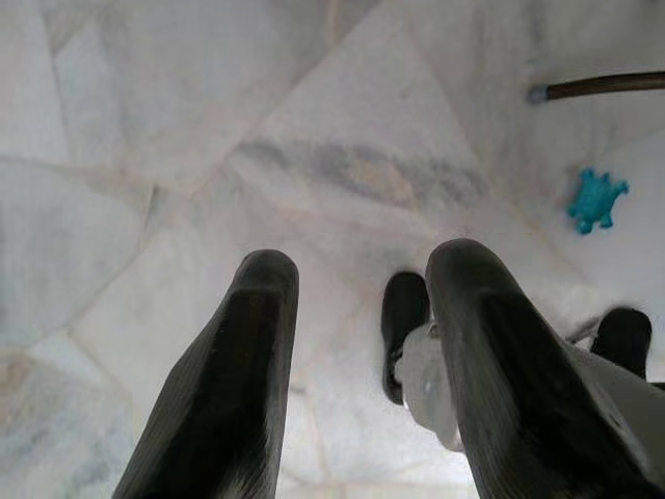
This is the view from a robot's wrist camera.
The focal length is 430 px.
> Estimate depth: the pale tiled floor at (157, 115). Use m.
0.666 m
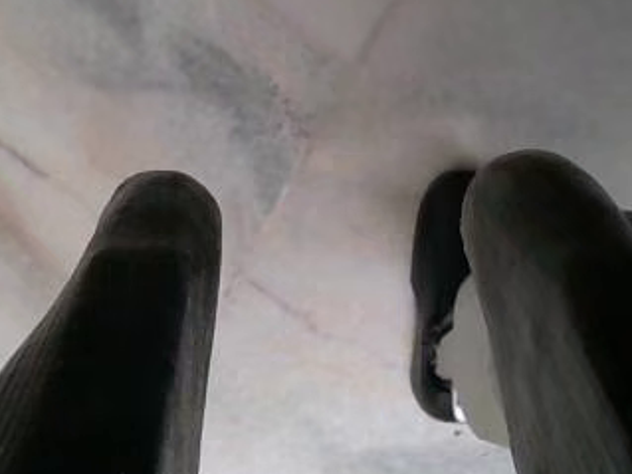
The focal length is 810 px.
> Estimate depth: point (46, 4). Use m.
0.627 m
